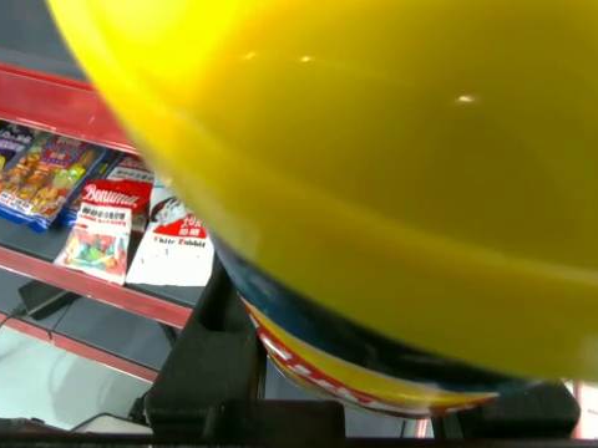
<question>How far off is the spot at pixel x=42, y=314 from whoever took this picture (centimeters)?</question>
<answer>That's 102.6 cm.</answer>
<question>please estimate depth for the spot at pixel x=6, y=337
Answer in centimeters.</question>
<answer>Depth: 111.1 cm.</answer>
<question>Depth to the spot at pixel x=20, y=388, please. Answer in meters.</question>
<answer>Maybe 1.063 m.</answer>
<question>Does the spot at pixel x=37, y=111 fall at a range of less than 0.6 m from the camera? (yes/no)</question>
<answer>Yes</answer>
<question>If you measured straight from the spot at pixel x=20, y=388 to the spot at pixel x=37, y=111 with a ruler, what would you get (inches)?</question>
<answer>Roughly 42.5 in.</answer>
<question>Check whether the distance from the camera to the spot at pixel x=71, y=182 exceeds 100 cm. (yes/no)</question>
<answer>No</answer>
